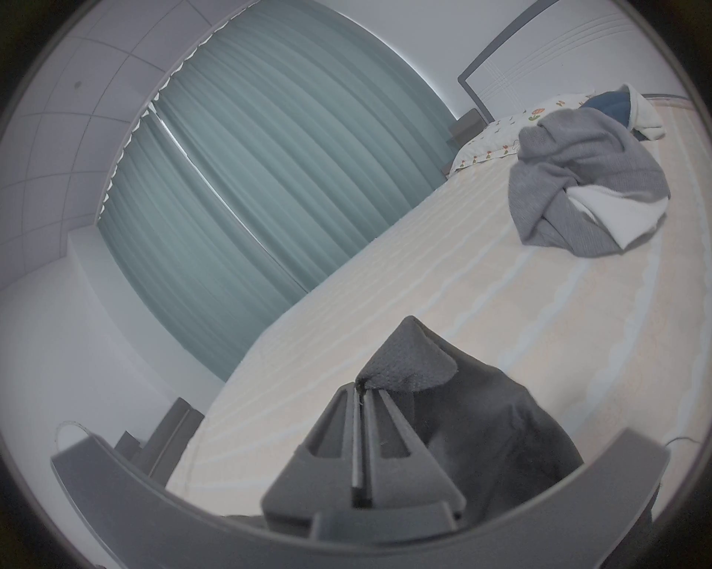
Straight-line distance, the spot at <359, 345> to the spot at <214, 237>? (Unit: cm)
156.4 cm
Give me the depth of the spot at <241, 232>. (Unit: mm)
1289 mm
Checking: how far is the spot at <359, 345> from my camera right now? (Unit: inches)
12.4 in
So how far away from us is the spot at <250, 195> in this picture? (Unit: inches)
47.2 in
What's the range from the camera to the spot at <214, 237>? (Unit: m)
1.291 m
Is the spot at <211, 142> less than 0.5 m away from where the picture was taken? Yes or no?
No
